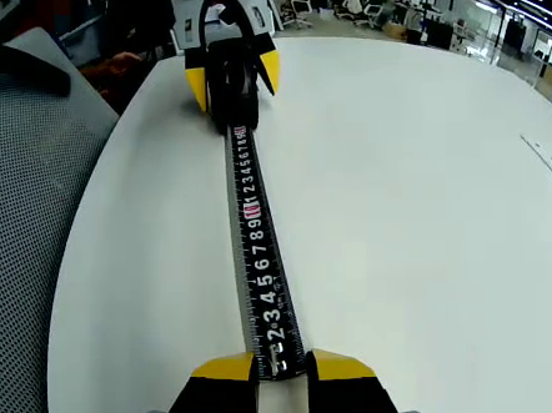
the tape measure grasp width: 2.6 cm
